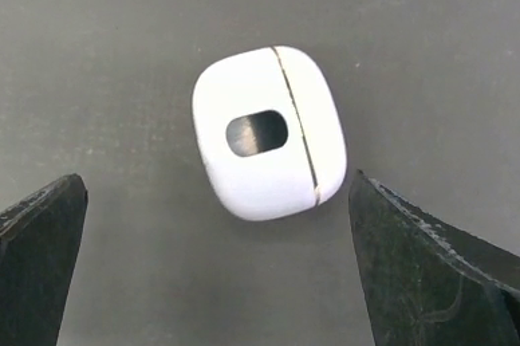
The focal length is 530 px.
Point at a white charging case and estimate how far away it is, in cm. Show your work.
Position in the image: (264, 114)
Edges: (244, 52), (293, 214)
Span in pixels = sqrt((293 - 244)^2 + (214 - 52)^2) = 169 px
True span: about 5.2 cm
Depth = focal length * true span / span in pixels = 530 * 5.2 / 169 = 16.3 cm
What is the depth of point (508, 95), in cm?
19.5
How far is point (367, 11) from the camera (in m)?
0.193
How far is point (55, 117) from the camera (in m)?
0.175
